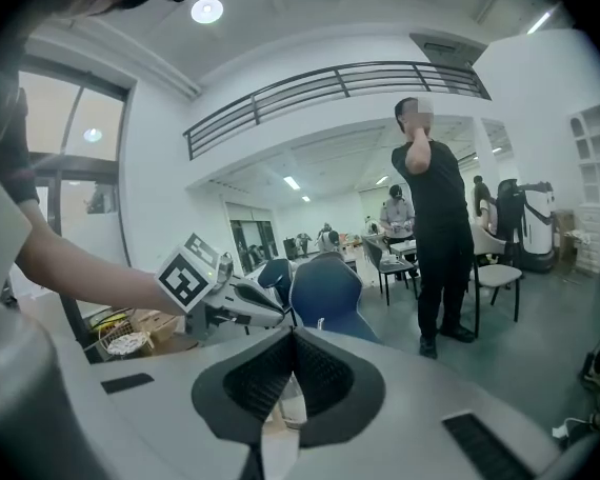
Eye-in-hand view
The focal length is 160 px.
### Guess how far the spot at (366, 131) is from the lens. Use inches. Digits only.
108.8

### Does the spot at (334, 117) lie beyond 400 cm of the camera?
No

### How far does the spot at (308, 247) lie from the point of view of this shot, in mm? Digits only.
6419

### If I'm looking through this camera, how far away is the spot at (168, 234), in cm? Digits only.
224.5

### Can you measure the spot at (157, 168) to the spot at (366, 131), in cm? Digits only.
402.6

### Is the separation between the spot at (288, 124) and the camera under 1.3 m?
No

